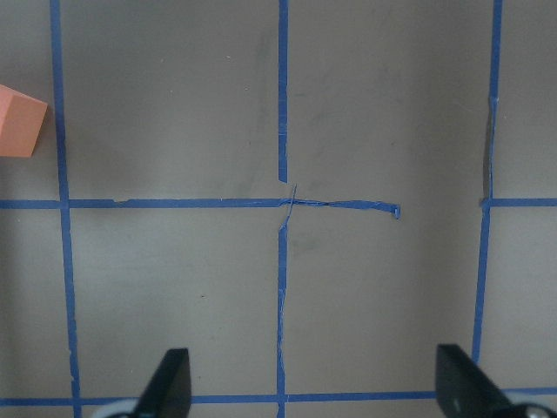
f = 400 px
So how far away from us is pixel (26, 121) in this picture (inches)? The camera is 16.0 inches from pixel (26, 121).
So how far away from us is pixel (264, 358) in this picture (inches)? The camera is 18.8 inches from pixel (264, 358).
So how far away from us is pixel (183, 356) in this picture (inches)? The camera is 5.5 inches from pixel (183, 356).
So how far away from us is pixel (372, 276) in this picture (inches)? The camera is 18.5 inches from pixel (372, 276).
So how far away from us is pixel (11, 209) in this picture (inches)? The camera is 17.5 inches from pixel (11, 209).
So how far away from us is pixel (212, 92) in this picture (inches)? The camera is 17.2 inches from pixel (212, 92).
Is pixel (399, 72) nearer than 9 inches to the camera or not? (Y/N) N
